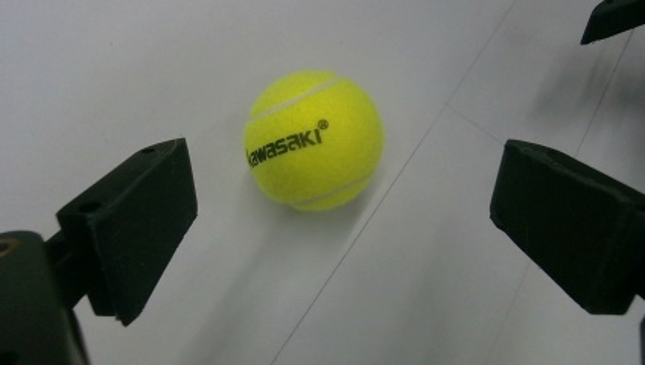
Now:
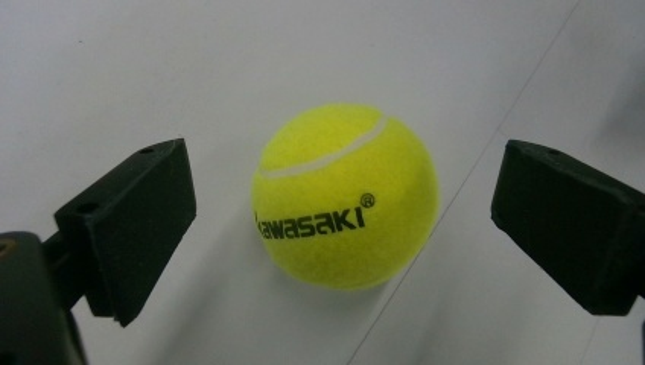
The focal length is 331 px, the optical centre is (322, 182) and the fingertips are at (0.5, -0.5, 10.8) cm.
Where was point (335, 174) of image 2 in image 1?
[300, 108]
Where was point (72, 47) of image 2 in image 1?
[104, 49]
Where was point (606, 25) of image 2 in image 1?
[534, 24]
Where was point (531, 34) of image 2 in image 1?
[472, 31]
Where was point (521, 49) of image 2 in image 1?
[464, 43]
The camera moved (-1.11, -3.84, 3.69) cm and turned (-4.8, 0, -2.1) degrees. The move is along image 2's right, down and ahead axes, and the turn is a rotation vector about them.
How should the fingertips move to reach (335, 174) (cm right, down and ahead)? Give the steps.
Same point in image 1: (300, 108)
Lens distortion: small
With the camera's turn undone = (300, 108) rotated by (4.8, 0, 2.1) degrees = (303, 77)
Parallax in y = 77 - 174 = -97 px
Pixels from centre = 77 - 182 = -105 px
Depth = (focal length · move down - pixels from centre · move ahead) / parallax = (331 · (-3.84) - (-105) · 3.69) / (-97) = (-1271.04 - (-387.45)) / (-97) = -883.59 / (-97) = 9.1 cm
Right of the camera = (x - centre x) · depth / focal length = (335 - 322) · 9.1 / 331 = 0.4 cm
Down from the camera = (y - centre y) · depth / focal length = (174 - 182) · 9.1 / 331 = -0.2 cm
Offset = (right, down, depth) - fingertips = (0.4, -0.2, 9.1) - (0.5, -0.5, 10.8) = (-0.1, 0.3, -1.7) cm
Between the fingers? yes
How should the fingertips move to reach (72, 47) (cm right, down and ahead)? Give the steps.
Same point in image 1: (104, 49)
Lens distortion: small
With the camera's turn undone = (104, 49) rotated by (4.8, 0, 2.1) degrees = (101, 7)
Parallax in y = 7 - 47 = -40 px
Pixels from centre = 7 - 182 = -175 px
Depth = (focal length · move down - pixels from centre · move ahead) / parallax = (331 · (-3.84) - (-175) · 3.69) / (-40) = (-1271.04 - (-645.75)) / (-40) = -625.29 / (-40) = 15.6 cm
Right of the camera = (x - centre x) · depth / focal length = (72 - 322) · 15.6 / 331 = -11.8 cm
Down from the camera = (y - centre y) · depth / focal length = (47 - 182) · 15.6 / 331 = -6.4 cm
Offset = (right, down, depth) - fingertips = (-11.8, -6.4, 15.6) - (0.5, -0.5, 10.8) = (-12.3, -5.9, 4.8) cm
Between the fingers? no
